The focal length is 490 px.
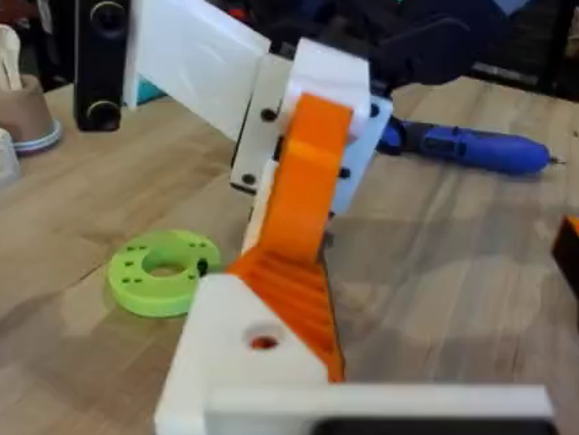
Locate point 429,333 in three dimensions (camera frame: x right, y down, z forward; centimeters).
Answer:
(11.1, 9.1, 38.1)

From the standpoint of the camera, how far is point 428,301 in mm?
410

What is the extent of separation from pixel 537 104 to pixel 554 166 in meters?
0.230

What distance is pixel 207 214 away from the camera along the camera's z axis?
0.494m

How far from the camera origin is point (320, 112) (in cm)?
16.3

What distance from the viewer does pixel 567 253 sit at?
16.2 centimetres

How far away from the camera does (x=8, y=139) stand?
0.499 meters

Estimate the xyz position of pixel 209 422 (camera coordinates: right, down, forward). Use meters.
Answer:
(-0.014, 0.036, 0.088)

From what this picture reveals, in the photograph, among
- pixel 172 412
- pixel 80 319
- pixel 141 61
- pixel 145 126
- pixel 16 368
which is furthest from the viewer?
pixel 145 126

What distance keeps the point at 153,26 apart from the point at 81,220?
25.1 cm

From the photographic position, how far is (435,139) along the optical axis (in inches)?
23.61

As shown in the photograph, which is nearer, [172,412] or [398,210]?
[172,412]

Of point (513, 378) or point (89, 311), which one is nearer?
point (513, 378)

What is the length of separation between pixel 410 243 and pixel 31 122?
42.4 cm

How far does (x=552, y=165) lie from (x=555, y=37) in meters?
1.074

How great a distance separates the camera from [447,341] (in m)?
0.376

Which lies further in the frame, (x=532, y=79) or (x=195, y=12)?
(x=532, y=79)

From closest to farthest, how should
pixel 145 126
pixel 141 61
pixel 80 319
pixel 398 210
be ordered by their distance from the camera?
pixel 141 61 → pixel 80 319 → pixel 398 210 → pixel 145 126

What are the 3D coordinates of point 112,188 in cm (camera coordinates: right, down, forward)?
(-18.1, -3.0, 51.9)

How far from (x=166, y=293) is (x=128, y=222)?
0.414ft

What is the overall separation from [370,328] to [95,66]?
0.867 ft

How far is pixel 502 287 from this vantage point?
43.0cm

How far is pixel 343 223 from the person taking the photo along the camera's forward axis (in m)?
0.493
